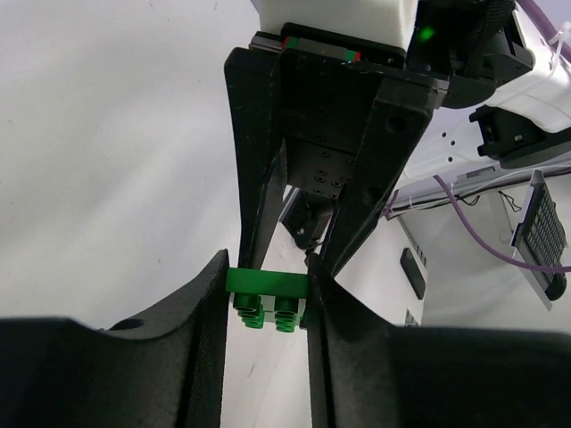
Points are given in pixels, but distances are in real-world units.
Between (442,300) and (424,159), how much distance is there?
0.985m

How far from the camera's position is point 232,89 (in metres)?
0.136

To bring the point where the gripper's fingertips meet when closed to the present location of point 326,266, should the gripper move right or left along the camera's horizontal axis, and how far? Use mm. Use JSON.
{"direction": "right", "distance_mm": 25}

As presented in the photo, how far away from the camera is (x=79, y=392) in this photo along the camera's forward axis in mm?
40

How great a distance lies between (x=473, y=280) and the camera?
119.4cm

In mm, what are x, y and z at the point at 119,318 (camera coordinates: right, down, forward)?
(-180, 112, 379)

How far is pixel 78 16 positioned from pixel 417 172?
19.15 inches

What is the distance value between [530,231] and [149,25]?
30.02 inches

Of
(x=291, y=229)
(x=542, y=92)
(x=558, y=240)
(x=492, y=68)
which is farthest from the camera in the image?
(x=558, y=240)

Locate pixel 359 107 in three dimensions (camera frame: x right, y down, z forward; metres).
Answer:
(0.030, -0.043, 0.139)

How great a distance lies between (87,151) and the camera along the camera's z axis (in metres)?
0.393

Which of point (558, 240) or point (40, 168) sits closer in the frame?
point (40, 168)

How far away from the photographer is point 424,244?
114.3 cm

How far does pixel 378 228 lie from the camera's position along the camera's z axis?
0.925m

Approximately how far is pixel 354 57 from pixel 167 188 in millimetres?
381

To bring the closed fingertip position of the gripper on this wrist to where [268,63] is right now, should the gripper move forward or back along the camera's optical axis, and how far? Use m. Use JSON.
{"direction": "back", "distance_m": 0.023}

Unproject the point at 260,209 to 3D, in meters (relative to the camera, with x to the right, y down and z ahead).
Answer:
(-0.011, -0.003, 0.161)

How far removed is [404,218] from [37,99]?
0.972 m

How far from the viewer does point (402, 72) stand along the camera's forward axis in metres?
0.123

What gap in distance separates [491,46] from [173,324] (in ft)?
0.781

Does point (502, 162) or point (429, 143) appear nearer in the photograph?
point (502, 162)

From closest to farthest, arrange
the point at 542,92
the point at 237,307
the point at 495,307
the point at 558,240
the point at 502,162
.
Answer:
the point at 237,307, the point at 542,92, the point at 502,162, the point at 558,240, the point at 495,307

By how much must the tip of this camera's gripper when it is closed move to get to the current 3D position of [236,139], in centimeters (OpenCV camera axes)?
(-1.4, -5.1, 0.1)

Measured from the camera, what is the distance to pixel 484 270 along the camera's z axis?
1155mm

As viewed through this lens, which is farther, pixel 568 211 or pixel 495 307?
pixel 495 307

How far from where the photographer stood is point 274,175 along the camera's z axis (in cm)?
16.4

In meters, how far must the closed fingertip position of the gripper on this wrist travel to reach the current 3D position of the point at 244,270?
0.019
